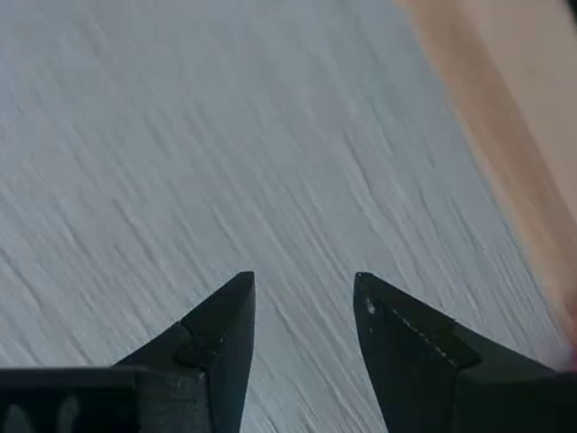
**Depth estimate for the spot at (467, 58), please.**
From the viewpoint of this photo, the spot at (467, 58) is 21.6 centimeters away.

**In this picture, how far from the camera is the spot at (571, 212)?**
From where the picture was taken, the spot at (571, 212) is about 24.6 centimeters away.

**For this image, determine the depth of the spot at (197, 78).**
The range from the camera to the spot at (197, 78) is 17.3 centimeters.

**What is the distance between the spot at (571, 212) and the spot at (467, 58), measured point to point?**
The spot at (571, 212) and the spot at (467, 58) are 11.8 centimeters apart.

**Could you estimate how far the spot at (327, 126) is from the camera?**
Relative to the camera, the spot at (327, 126) sits at a depth of 19.3 centimeters.

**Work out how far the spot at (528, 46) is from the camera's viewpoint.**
From the lens, the spot at (528, 46) is about 22.9 centimeters away.

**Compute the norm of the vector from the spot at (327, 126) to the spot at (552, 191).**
The spot at (327, 126) and the spot at (552, 191) sit about 15.0 centimeters from each other.

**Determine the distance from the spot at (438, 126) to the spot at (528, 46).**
The distance of the spot at (438, 126) from the spot at (528, 46) is about 7.7 centimeters.

